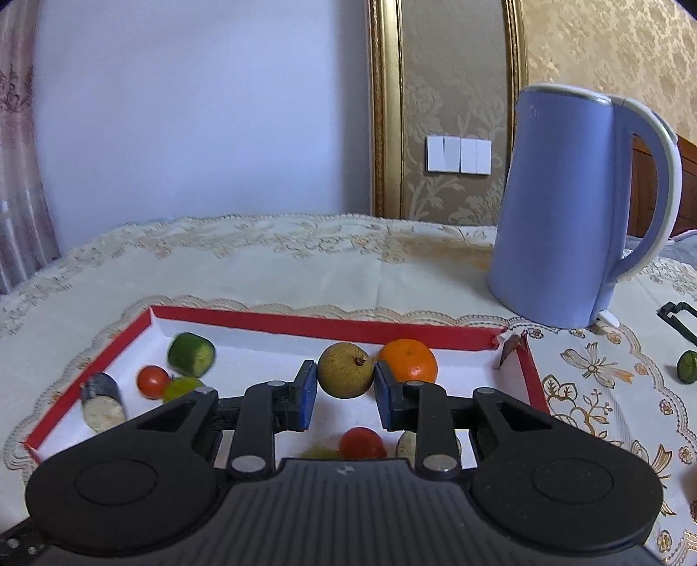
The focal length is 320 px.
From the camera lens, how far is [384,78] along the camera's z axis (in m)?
0.635

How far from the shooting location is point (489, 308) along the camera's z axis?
12.36 inches

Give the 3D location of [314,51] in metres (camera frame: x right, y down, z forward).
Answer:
(-0.076, -0.625, 0.689)

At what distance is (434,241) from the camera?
1.557ft

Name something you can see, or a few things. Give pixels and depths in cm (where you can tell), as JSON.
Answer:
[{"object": "small green fruit", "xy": [688, 367]}, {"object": "blue kettle", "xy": [571, 209], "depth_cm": 23.1}, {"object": "brown pear", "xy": [344, 369], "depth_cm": 12.6}]

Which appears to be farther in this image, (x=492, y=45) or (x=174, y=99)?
(x=174, y=99)

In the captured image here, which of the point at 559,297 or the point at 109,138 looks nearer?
the point at 559,297

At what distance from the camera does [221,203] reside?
0.883 metres

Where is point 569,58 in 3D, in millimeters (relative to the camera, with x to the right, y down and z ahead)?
(665, -683, 602)

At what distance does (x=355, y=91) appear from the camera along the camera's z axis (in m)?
0.744

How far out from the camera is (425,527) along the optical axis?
0.131ft

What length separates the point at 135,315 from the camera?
32.0 cm

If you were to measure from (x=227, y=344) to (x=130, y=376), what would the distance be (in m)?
0.095

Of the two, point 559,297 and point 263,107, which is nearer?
point 559,297

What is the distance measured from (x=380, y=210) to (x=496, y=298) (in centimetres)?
51.5

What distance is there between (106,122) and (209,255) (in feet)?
2.602

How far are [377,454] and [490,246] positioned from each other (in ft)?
1.287

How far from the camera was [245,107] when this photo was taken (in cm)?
76.0
